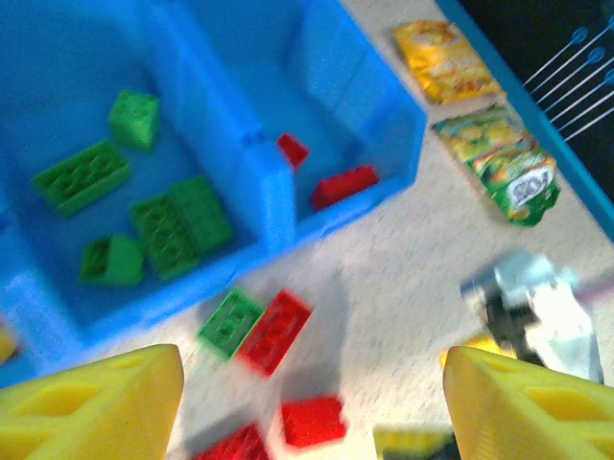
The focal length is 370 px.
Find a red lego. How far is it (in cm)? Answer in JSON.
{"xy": [312, 422], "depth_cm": 26.5}
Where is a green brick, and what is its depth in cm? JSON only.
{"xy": [78, 181], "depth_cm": 28.9}
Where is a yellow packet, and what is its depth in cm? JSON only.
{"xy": [451, 72], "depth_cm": 50.5}
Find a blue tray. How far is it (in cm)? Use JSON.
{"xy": [244, 72], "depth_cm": 40.8}
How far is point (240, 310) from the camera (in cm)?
29.0
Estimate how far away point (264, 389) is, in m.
0.294
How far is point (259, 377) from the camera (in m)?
0.296
